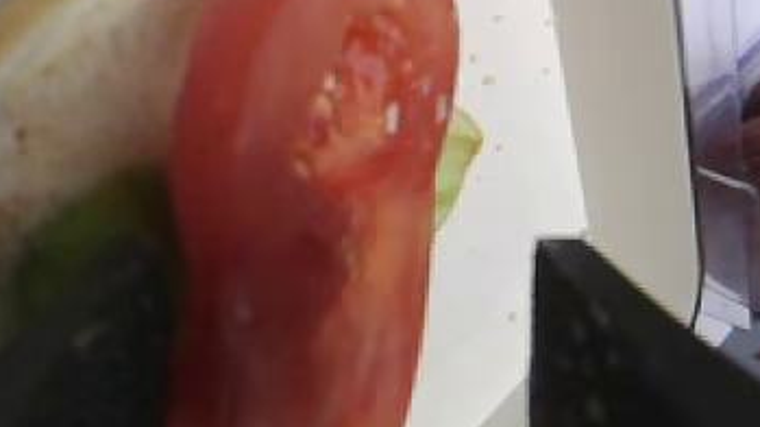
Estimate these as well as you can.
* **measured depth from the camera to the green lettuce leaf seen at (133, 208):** 14 cm
